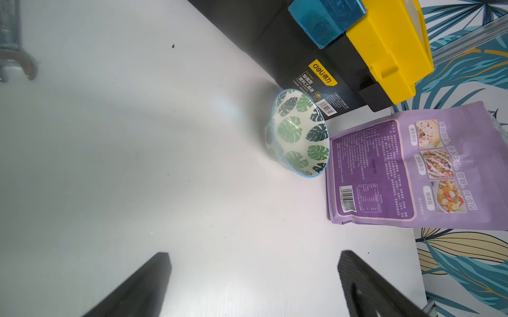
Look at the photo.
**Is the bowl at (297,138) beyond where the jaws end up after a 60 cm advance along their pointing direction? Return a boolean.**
false

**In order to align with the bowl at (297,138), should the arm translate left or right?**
right

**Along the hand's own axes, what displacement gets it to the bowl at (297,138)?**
right 7.6 cm; down 2.3 cm; forward 22.8 cm

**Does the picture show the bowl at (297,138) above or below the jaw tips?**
above

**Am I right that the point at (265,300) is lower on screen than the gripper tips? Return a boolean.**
true

